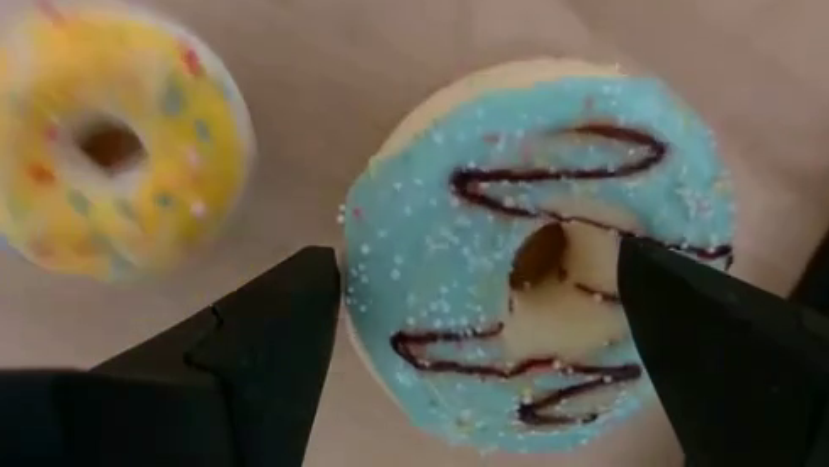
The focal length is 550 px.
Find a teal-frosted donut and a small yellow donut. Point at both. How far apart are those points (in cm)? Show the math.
Teal-frosted donut: pixel (559, 144), depth ≈ 9.3 cm
Small yellow donut: pixel (97, 146), depth ≈ 9.9 cm
Difference across the image ≈ 8.3 cm
Depth difference = 9.9 - 9.3 = 0.6 cm
Straight-line distance = √(difference across the image² + depth difference²) = √(8.3² + 0.6²) = 8.3 cm
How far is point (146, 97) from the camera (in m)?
0.09
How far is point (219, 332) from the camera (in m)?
0.07
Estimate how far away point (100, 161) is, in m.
0.10
